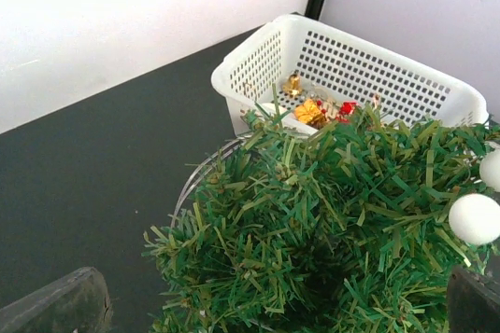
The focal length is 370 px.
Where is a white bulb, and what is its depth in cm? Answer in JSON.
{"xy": [478, 220], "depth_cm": 11.0}
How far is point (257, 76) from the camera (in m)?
0.559
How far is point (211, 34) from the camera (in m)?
0.671
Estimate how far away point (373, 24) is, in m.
0.833
